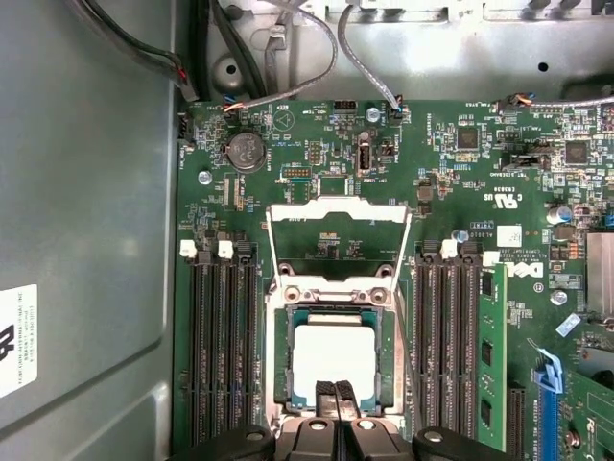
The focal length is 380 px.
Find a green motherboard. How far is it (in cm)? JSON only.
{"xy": [317, 145], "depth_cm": 21.3}
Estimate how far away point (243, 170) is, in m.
0.21
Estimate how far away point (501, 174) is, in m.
0.21
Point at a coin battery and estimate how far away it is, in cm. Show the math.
Position in the image: (244, 151)
Edges: (231, 136), (261, 166)
Span in the image = √((261 − 231)² + (166 − 136)²) = 42 px
True span ≈ 2.3 cm
Depth = focal length × true span / span in the image = 380 × 2.3 / 42 = 20.8 cm
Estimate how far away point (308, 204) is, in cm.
15.7
